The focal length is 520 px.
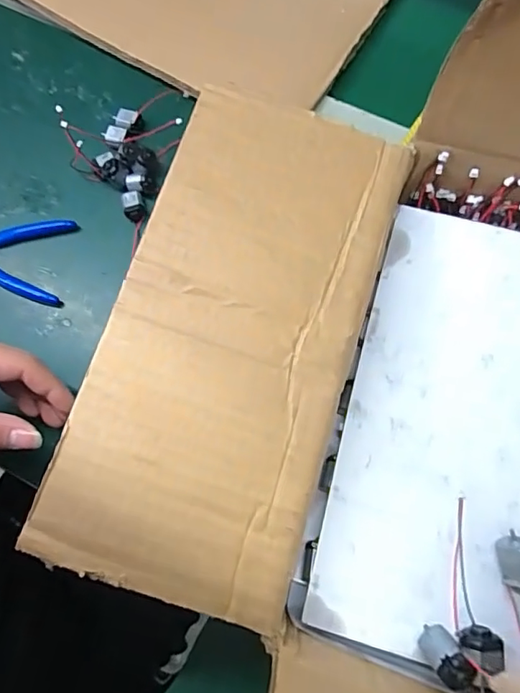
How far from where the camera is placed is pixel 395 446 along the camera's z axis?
0.996ft

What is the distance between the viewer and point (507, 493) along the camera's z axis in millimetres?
300

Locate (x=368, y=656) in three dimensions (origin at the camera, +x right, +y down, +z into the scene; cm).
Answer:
(5.3, 15.4, 27.0)

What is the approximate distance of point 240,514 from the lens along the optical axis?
9.37 inches

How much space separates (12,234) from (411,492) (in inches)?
15.66

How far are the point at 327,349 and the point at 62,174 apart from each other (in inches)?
13.93

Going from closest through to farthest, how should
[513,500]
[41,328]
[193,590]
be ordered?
[193,590] < [513,500] < [41,328]

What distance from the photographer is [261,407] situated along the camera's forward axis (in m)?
0.25

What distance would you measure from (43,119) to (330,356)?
1.353 feet

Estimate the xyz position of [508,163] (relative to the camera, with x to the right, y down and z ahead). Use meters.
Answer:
(0.135, -0.101, 0.287)

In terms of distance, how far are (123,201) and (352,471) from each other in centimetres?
31.5

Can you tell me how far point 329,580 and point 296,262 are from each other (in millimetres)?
167

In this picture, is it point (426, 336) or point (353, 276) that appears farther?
point (426, 336)

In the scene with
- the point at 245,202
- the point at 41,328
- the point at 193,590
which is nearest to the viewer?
the point at 193,590

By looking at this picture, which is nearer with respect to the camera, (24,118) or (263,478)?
(263,478)

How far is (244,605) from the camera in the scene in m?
0.23

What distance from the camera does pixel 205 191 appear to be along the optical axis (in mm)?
262

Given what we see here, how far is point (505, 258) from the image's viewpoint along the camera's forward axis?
32.2cm

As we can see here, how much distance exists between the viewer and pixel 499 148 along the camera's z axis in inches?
11.04

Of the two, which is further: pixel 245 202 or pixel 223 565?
pixel 245 202

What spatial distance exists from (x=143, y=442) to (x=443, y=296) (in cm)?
19.9

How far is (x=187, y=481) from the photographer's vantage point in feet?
0.77

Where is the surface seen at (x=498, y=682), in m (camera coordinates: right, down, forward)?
(0.101, 0.143, 0.235)
